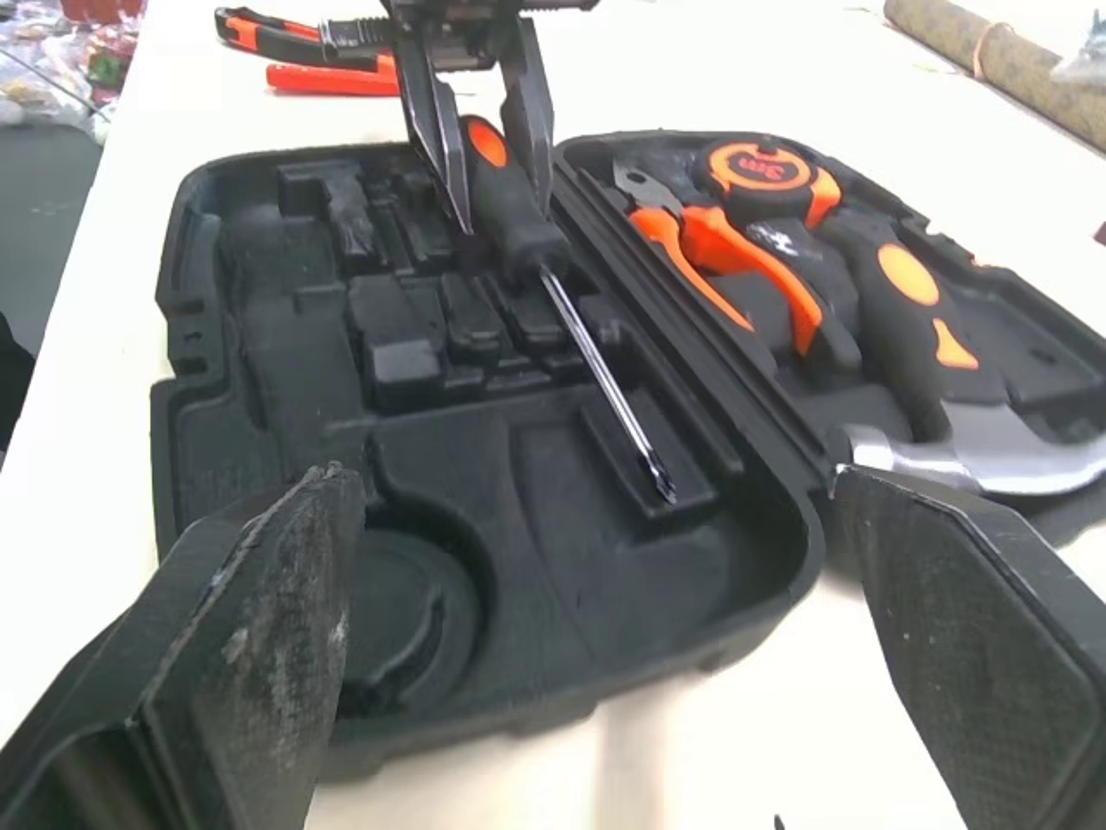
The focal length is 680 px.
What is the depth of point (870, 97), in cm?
51.6
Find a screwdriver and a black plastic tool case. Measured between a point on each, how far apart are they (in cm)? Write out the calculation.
Screwdriver: at (531, 246), depth ≈ 23.5 cm
Black plastic tool case: at (527, 583), depth ≈ 15.4 cm
Difference across the image ≈ 9.6 cm
Depth difference = 23.5 − 15.4 = 8.1 cm
Distance = √(difference across the image² + depth difference²) = √(9.6² + 8.1²) = 12.6 cm
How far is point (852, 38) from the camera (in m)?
0.65
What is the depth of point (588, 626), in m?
0.15
